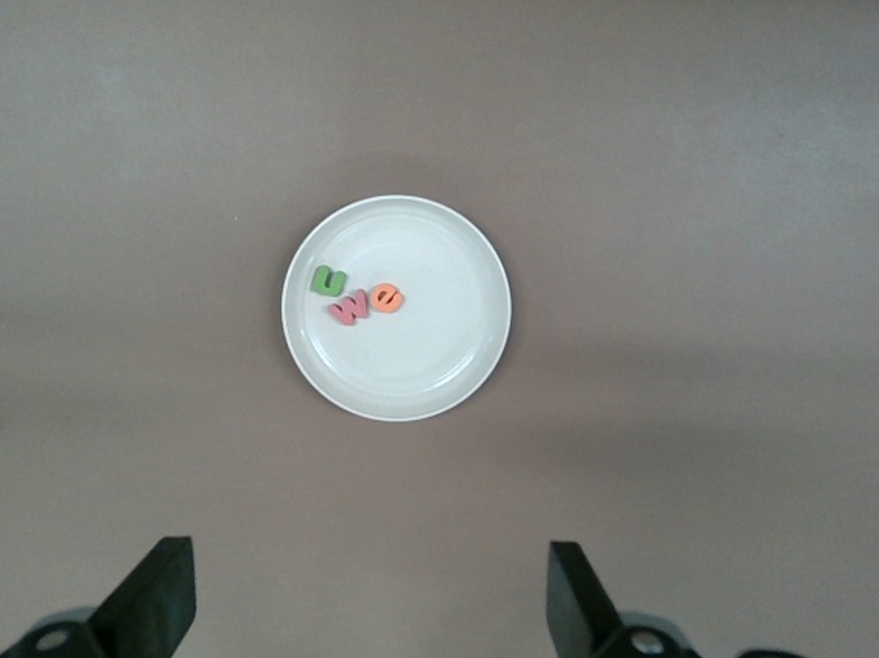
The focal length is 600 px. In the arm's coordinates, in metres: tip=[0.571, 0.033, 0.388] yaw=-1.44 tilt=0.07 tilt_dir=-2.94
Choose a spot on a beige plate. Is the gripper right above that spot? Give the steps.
Beige plate: pixel (444, 364)
Where the gripper would land: (397, 324)
Gap right in the image ~ 0.041 m
Gap up in the image ~ -0.039 m
Image right, in the arm's axes = (cos(yaw), sin(yaw)) = (cos(-1.44), sin(-1.44)) = (0.130, -0.991)
Image up, in the arm's axes = (-sin(yaw), cos(yaw)) = (0.991, 0.130)
Move = gap right * image right + gap up * image up = 0.041 * (0.130, -0.991) + (-0.039) * (0.991, 0.130) = (-0.033, -0.046) m
Goal = tip + move = (0.571, 0.033) + (-0.033, -0.046) = (0.538, -0.013) m
Distance to move = sqrt((-0.033)**2 + (-0.046)**2) = 0.057 m
Lined up (within 0.02 m)? 0.057 >= 0.02, so no
